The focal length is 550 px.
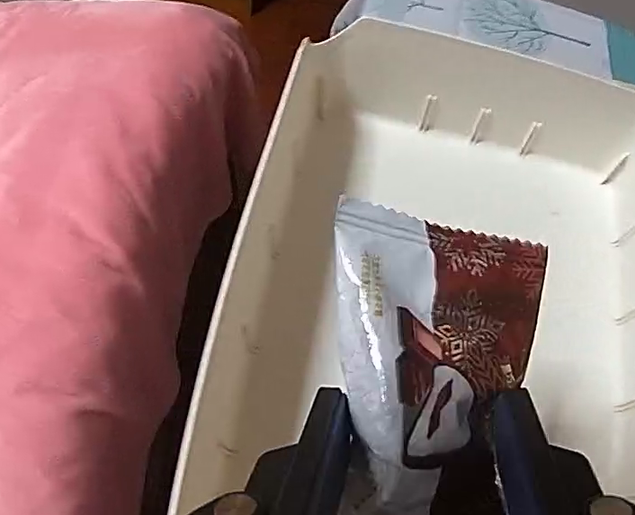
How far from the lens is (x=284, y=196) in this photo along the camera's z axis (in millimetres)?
328

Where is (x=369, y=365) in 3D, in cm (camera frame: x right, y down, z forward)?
(1.0, 2.1, 10.8)

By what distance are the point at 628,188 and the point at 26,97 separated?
58.9 centimetres

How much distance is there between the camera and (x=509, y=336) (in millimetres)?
114

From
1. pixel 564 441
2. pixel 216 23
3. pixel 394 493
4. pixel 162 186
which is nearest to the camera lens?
pixel 394 493

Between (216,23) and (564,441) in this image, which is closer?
(564,441)

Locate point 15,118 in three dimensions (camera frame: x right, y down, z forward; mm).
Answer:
(-331, -147, 522)

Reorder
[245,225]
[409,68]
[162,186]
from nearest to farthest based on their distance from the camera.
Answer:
[245,225] → [409,68] → [162,186]

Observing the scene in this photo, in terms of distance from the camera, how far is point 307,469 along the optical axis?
3.46 inches

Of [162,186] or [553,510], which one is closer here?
[553,510]

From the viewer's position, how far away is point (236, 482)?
10.72 inches

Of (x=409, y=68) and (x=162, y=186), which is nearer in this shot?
(x=409, y=68)

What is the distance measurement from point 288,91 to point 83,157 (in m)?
0.308

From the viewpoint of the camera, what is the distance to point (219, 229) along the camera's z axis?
0.700m

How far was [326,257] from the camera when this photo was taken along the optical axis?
1.110 ft

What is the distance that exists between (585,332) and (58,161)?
1.593 feet

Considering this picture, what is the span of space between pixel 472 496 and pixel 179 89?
20.88 inches

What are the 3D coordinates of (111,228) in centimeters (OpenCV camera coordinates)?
(-19.1, -2.6, 48.5)

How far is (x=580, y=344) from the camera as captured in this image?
1.050 feet

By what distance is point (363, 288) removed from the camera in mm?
112

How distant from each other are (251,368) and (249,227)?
8.4cm

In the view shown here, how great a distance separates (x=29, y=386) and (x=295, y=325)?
0.875ft

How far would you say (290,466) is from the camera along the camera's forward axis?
90 millimetres
